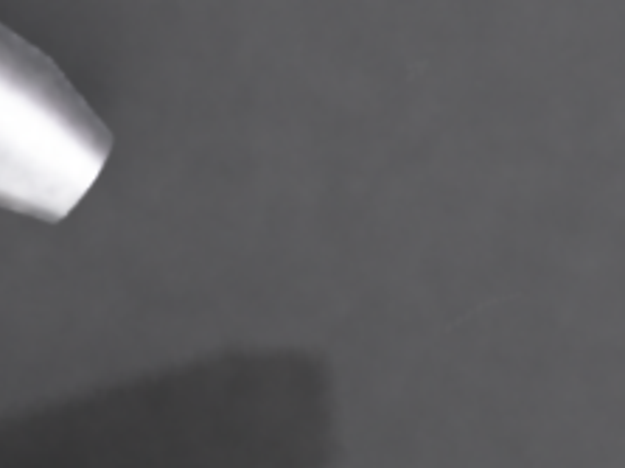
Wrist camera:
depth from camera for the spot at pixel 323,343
14.5cm

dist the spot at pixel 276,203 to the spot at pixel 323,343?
1.3cm

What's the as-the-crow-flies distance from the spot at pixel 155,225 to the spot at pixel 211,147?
0.8cm

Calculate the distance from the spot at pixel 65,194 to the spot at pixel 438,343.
3.4cm

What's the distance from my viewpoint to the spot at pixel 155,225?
14.0cm

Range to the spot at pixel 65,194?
12.8cm

